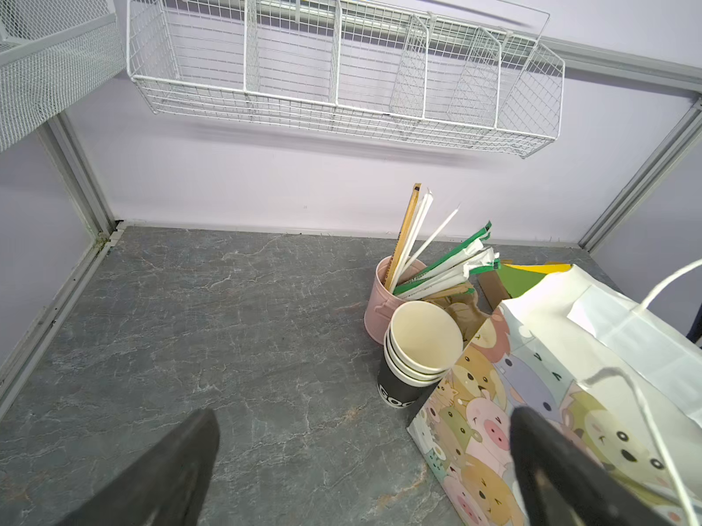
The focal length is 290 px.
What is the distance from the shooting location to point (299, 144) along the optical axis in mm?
567

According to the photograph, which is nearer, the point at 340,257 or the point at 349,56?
the point at 349,56

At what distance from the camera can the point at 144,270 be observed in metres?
0.530

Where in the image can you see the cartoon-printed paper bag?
[614,364]

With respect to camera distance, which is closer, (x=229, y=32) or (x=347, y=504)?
(x=347, y=504)

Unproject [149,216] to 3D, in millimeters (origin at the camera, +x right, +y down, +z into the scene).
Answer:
(-423, -92, 629)

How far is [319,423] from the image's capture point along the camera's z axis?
406 mm

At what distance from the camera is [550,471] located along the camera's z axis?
74 millimetres

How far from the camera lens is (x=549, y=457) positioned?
7.5 cm

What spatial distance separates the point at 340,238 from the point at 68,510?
1.737ft

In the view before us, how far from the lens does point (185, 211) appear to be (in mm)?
631

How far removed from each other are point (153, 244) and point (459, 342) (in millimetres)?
567

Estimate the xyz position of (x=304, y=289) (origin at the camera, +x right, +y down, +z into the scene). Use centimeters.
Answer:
(-8.6, 4.6, 55.4)

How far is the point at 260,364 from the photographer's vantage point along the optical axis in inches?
17.60

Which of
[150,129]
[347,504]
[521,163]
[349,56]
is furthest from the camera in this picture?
[521,163]

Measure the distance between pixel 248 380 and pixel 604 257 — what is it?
0.932 metres

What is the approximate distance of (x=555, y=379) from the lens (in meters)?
0.203

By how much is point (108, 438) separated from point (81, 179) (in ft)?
1.380
